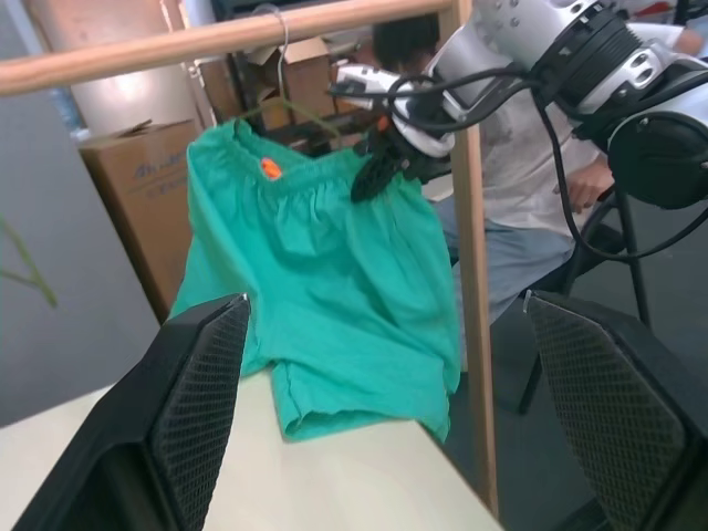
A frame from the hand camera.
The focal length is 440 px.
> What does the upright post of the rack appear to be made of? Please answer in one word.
Wood
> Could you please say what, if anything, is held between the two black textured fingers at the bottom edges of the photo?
Nothing, the fingers are open
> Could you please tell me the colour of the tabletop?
The tabletop is off-white.
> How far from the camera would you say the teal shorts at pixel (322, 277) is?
18.1 inches.
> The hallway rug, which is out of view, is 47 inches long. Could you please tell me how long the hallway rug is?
47 inches
